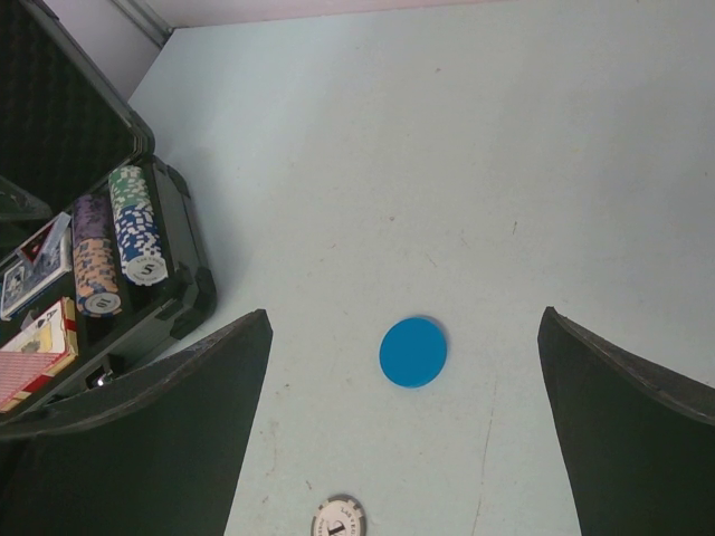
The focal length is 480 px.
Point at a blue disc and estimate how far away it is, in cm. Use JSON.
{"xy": [415, 341], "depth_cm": 34.5}
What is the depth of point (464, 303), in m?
0.35
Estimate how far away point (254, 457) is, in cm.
36.2
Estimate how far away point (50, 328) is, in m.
0.43
